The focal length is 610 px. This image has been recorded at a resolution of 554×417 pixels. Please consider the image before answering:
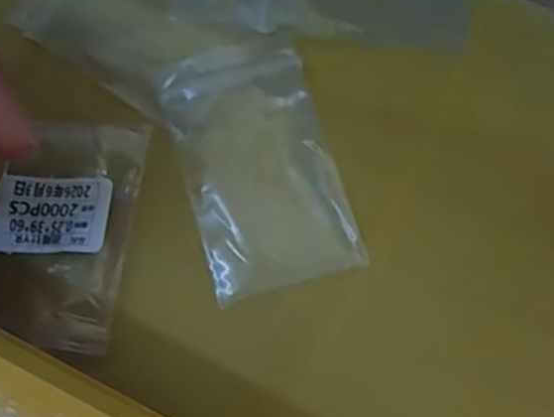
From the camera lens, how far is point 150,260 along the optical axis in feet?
0.490

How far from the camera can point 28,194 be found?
0.154 m

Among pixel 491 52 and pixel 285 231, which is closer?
pixel 285 231

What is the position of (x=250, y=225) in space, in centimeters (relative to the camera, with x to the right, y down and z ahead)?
(-0.7, 0.4, 15.4)

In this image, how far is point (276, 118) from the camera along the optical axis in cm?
15.9

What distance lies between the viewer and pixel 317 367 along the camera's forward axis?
0.476ft

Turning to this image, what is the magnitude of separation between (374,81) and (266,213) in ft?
0.154

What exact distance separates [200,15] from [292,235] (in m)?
0.068

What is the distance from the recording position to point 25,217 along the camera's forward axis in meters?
0.152

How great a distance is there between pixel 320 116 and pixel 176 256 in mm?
52

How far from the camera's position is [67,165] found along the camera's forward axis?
0.515ft

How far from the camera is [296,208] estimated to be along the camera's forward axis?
155 millimetres

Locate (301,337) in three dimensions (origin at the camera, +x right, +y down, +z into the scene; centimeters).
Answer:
(0.6, 3.1, 14.7)

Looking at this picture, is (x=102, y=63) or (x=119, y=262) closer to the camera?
(x=119, y=262)

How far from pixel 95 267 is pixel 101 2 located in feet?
0.259

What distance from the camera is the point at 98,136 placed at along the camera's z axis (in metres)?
0.160

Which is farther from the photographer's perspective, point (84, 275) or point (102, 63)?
point (102, 63)

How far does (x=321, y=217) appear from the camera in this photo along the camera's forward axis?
0.507 ft

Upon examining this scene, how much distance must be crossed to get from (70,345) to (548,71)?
0.145 metres

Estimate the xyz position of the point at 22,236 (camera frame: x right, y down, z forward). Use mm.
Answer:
(-64, 7, 150)

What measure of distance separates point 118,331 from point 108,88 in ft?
0.218
